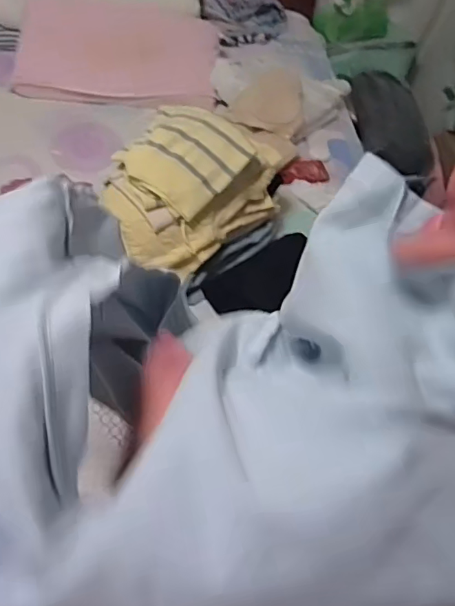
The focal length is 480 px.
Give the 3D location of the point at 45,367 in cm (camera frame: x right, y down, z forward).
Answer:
(-7.8, 2.7, 20.2)

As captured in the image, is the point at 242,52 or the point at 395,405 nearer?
the point at 395,405

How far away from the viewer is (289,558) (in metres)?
0.174

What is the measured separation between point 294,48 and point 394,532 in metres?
1.838

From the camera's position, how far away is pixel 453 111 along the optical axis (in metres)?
1.937

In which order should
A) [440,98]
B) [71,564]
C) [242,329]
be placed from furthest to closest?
[440,98] → [242,329] → [71,564]

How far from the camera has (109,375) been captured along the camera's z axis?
13.82 inches

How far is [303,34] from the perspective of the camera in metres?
1.767

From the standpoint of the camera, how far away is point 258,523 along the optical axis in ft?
0.576

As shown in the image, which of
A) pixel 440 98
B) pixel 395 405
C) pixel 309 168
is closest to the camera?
pixel 395 405

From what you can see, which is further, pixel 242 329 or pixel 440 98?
pixel 440 98

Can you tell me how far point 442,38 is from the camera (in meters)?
1.965

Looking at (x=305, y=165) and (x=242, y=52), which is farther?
(x=242, y=52)

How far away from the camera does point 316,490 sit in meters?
0.179

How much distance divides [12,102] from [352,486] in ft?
4.528

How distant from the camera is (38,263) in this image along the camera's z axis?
0.252 m

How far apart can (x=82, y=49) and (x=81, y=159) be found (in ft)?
1.245

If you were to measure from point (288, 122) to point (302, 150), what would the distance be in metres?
0.090

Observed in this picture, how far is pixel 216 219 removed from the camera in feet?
3.151

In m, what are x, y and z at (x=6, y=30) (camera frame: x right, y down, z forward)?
(-0.682, -0.844, 1.352)

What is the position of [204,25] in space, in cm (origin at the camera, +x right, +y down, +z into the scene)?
(-7.1, -84.1, 138.8)

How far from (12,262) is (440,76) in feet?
7.194
